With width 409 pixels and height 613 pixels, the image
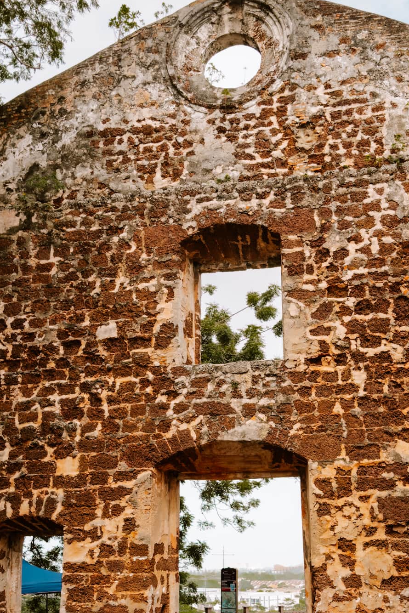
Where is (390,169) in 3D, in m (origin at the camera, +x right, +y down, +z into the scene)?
(2.00, -1.47, 7.75)

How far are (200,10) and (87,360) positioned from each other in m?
4.45

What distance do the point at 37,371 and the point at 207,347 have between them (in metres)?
6.19

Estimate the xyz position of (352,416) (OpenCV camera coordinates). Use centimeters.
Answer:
(146, 108, 718)

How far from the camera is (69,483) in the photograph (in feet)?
25.4

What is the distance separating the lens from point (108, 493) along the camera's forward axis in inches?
298

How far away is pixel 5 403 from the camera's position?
8.19 m

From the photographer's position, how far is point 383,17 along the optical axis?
8.35 meters

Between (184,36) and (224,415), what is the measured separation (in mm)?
4663

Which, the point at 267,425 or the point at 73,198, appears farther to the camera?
the point at 73,198

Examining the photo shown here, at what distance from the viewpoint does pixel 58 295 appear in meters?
8.39

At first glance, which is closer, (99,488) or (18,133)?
(99,488)

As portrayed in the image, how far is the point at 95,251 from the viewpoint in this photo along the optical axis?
8411 millimetres

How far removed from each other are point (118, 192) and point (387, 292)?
3294 mm

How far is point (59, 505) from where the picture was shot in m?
7.70

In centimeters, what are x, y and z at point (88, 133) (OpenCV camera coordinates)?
(-138, -208, 885)

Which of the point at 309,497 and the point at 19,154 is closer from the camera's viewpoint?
the point at 309,497

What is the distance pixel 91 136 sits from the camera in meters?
8.83

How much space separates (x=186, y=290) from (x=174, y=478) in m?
2.08

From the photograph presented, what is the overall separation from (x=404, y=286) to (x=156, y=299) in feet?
8.71

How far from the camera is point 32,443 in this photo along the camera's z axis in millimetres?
7963
